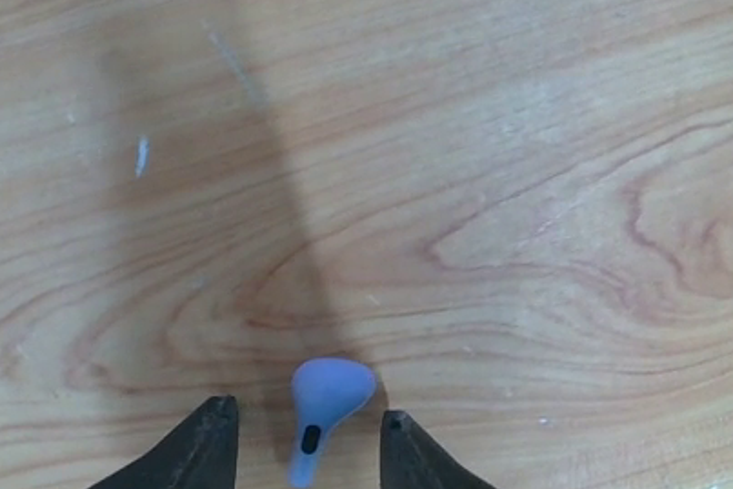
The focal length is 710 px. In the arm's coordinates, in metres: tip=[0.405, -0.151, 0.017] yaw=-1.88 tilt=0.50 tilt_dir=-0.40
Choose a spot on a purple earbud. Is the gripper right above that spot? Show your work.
Purple earbud: at (333, 388)
Where the gripper would land: (301, 412)
Error right in the image: about 0.006 m
Error up in the image: about 0.006 m
Image right, in the arm's axes = (cos(yaw), sin(yaw)) = (cos(-1.88), sin(-1.88)) = (-0.304, -0.953)
Image up, in the arm's axes = (-sin(yaw), cos(yaw)) = (0.953, -0.304)
Move = error right * image right + error up * image up = 0.006 * (-0.304, -0.953) + 0.006 * (0.953, -0.304) = (0.004, -0.008) m
Target = tip + move = (0.405, -0.151) + (0.004, -0.008) = (0.409, -0.159) m
Distance to move = sqrt(0.004^2 + (-0.008)^2) = 0.009 m
Lined up (within 0.02 m)? 0.009 < 0.02, so yes
